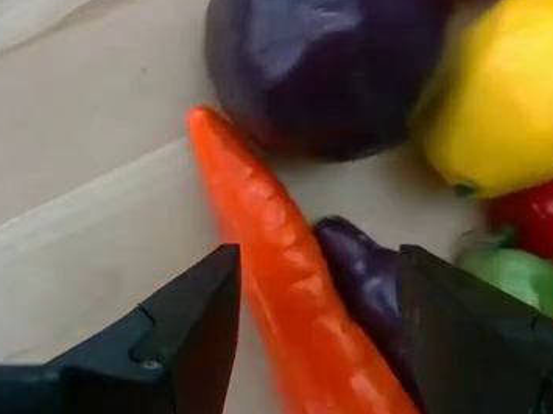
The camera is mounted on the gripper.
**Given that the yellow lemon at <528, 84> won't move, must the orange carrot at <284, 268> go left or right to reach it?**
Right

**To get to the orange carrot at <284, 268>, what vertical direction in the photo does the yellow lemon at <528, 84> need to move in?**
Down

